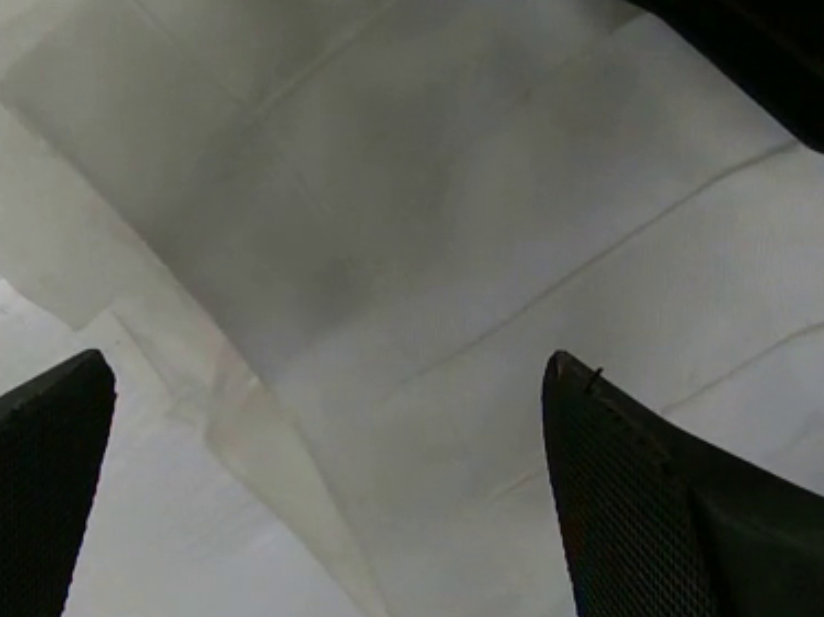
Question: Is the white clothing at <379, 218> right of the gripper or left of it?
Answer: right

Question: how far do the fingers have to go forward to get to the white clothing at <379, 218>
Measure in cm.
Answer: 8.1

